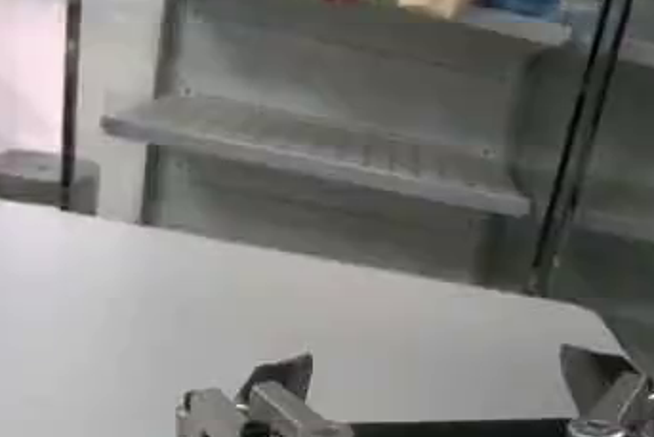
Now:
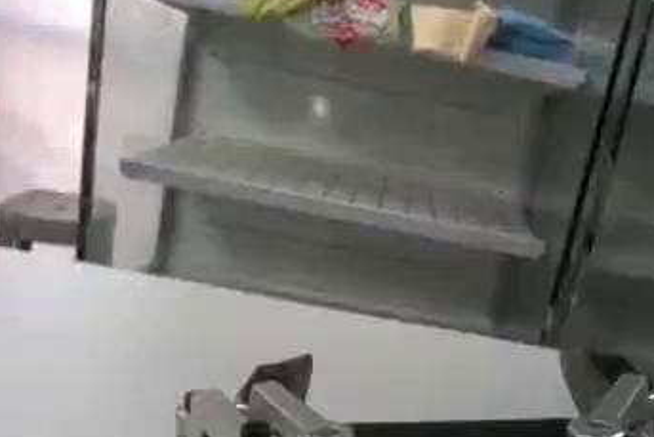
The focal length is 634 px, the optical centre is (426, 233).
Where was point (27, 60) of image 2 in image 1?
[3, 14]
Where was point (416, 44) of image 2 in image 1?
[401, 0]
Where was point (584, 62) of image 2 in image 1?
[570, 19]
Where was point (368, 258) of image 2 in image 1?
[354, 218]
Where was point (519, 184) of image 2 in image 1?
[505, 143]
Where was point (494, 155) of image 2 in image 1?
[480, 115]
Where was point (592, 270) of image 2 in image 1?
[575, 228]
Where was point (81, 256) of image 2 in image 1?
[65, 215]
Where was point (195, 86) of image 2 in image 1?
[177, 43]
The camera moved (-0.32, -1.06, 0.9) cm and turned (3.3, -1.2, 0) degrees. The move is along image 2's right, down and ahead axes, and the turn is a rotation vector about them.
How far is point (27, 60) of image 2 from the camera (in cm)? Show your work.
In image 1: (3, 14)
Lens distortion: too large to triangulate
Depth ≈ 182.2 cm
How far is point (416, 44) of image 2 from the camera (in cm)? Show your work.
In image 1: (401, 0)
Lens distortion: small
Corrected for the turn = (401, 0) rotated by (-3.3, 1.2, 0) degrees = (415, 41)
Parallax in y = 41 - 44 = -3 px, too small to triangulate
Depth ≈ 122.9 cm
